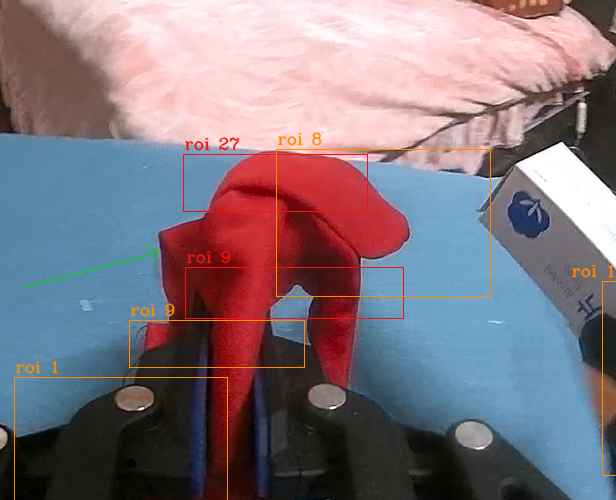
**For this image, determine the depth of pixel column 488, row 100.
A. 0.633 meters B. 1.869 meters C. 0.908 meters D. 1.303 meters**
C.

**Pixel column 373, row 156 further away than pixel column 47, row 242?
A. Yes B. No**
A.

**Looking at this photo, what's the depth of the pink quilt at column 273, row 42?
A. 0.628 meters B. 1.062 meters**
A.

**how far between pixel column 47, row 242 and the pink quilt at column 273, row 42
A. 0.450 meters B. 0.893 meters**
A.

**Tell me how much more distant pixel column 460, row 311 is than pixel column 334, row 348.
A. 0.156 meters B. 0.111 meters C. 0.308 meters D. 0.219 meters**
D.

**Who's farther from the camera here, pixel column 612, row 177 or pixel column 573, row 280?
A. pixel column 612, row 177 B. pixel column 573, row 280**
A.

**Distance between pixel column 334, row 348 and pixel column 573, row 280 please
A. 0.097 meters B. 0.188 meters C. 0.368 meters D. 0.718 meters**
A.

